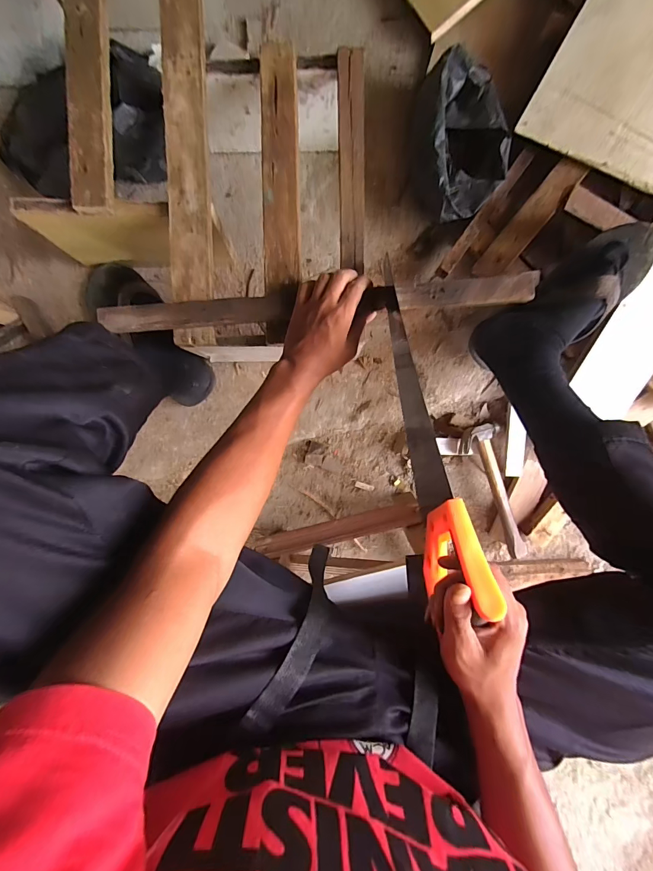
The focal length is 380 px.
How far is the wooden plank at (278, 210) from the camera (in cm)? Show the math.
Edges: (278, 41), (283, 338)
Actual size ≈ 38.0 cm
Size in the image = √((283 − 278)² + (338 − 41)²) = 297 px
Distance from the camera = focal length × actual size ÷ size in the image = 380 × 38.0 ÷ 297 = 48.6 cm
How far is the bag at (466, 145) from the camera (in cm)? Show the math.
Edges: (458, 44), (448, 223)
Actual size ≈ 27.4 cm
Size in the image = √((458 − 448)² + (223 − 44)²) = 179 px
Distance from the camera = focal length × actual size ÷ size in the image = 380 × 27.4 ÷ 179 = 58.2 cm
